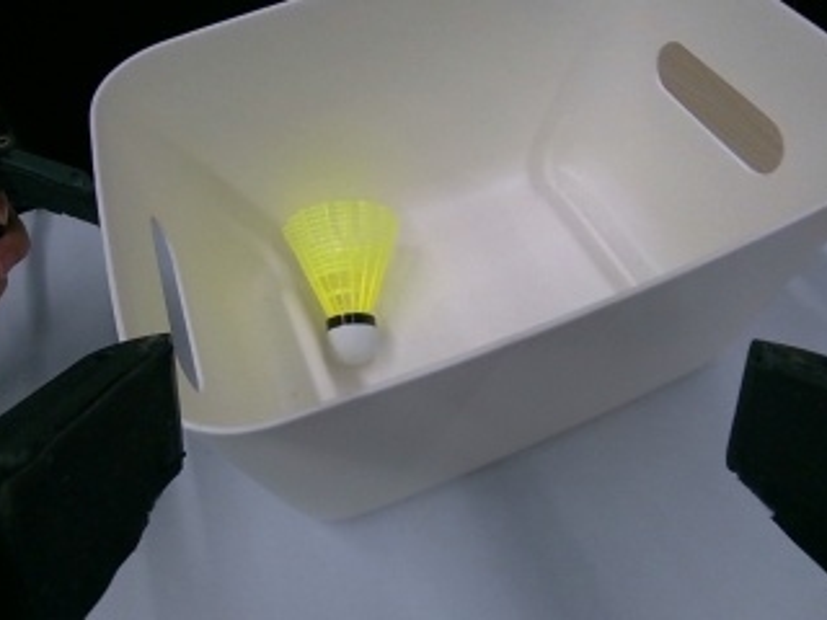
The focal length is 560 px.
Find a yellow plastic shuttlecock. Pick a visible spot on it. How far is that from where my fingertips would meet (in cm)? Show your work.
Where the fingertips would meet: at (441, 342), depth ≈ 11.2 cm
Yellow plastic shuttlecock: at (342, 231), depth ≈ 32.2 cm
Forward = object depth − fingertip depth = 32.2 − 11.2 = 21.0 cm
Right of the fingertips ≈ -4.0 cm
Down from the fingertips ≈ -5.1 cm
Total distance = √(forward² + right² + down²) = √(21.0² + (-4.0)² + (-5.1)²) = 22.0 cm
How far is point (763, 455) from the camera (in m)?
0.081
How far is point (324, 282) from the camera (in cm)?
31.0
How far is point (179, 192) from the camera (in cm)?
26.1
